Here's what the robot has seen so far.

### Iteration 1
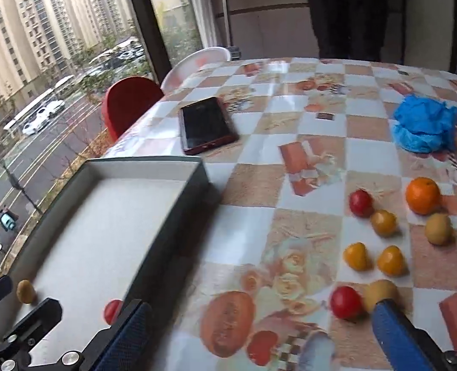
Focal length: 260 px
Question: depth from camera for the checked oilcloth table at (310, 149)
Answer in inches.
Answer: about 11.8 inches

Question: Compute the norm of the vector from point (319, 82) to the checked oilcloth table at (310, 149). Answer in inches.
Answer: about 9.2 inches

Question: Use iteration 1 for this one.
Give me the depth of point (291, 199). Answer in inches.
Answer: about 9.7 inches

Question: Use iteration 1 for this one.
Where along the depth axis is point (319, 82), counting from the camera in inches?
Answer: about 17.9 inches


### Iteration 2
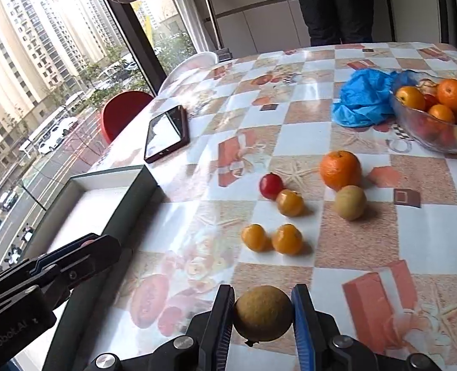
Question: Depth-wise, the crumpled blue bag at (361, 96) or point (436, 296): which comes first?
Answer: point (436, 296)

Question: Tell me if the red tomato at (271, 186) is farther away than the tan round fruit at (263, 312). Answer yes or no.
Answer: yes

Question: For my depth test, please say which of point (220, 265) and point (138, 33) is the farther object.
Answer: point (138, 33)

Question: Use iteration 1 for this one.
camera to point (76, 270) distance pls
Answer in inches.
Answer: about 9.5 inches

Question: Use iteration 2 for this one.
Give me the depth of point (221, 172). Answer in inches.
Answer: about 11.8 inches

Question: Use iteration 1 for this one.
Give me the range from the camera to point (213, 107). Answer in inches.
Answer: about 16.9 inches

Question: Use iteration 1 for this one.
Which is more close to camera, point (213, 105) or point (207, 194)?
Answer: point (207, 194)

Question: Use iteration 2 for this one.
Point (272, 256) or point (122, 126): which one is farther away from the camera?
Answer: point (122, 126)

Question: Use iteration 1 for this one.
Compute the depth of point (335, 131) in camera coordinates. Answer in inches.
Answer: about 12.6 inches

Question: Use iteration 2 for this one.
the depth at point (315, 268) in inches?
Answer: about 6.8 inches

